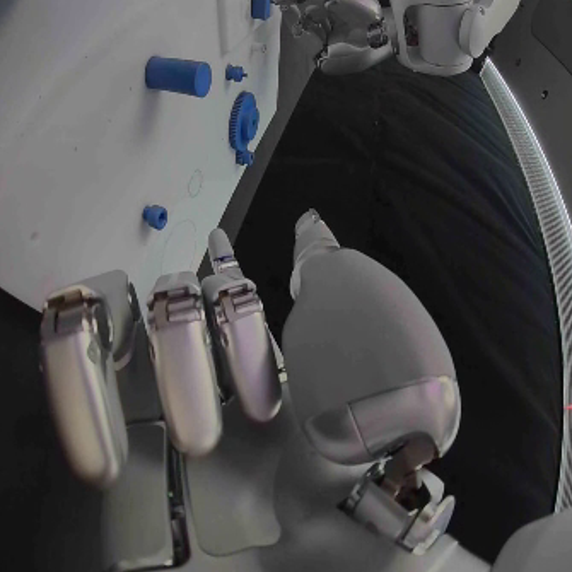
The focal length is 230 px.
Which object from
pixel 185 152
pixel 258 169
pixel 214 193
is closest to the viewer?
pixel 185 152

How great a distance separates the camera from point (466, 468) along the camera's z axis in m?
0.557

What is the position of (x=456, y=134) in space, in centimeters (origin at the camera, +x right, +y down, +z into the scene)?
(112.7, -76.7, 109.9)

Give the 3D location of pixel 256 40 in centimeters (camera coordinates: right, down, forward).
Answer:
(-3.8, -23.8, 21.1)

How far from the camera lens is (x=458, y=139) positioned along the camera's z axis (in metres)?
1.079

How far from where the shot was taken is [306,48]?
43.8 centimetres

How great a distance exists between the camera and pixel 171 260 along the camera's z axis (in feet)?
0.685

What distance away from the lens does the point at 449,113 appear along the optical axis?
1180 millimetres

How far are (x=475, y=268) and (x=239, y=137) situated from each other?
1047 millimetres

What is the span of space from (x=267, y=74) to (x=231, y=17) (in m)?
0.156

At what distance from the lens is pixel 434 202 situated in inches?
34.36

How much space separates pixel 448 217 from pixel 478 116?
1324 millimetres

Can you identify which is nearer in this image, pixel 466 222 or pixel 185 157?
pixel 185 157

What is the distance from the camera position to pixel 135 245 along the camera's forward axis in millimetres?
137

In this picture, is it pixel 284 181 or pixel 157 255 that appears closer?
pixel 157 255

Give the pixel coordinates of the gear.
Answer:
(245, 118)

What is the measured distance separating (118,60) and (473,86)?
303.2cm

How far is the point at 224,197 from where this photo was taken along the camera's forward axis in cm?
28.9
